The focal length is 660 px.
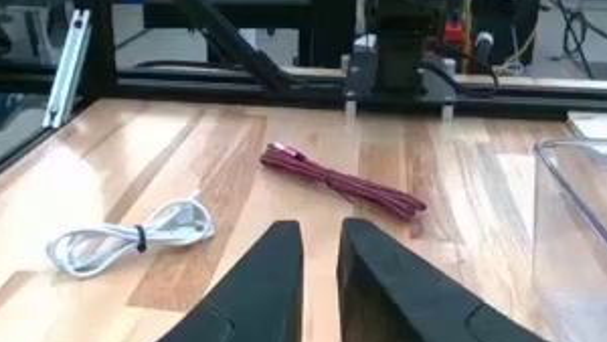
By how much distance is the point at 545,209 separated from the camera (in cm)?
54.1

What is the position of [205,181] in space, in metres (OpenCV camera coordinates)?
(-0.086, 0.008, 0.566)

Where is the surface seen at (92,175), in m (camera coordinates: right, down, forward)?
(-0.186, 0.003, 0.565)

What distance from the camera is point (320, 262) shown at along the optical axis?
454 mm

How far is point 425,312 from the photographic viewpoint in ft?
0.244

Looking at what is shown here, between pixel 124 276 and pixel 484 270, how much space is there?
0.786 feet

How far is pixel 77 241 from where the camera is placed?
0.459 metres

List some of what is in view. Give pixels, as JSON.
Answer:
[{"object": "white cable", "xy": [130, 239]}]

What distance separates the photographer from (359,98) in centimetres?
73.9

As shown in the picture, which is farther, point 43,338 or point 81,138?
point 81,138

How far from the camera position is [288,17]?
45.00 inches

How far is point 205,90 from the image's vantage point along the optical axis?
0.773 metres

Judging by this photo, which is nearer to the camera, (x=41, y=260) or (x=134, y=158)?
(x=41, y=260)

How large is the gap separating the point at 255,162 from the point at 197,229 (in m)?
0.135

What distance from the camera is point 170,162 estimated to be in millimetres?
596

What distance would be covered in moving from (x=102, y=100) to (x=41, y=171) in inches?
8.24

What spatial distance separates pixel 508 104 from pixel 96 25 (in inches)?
18.97
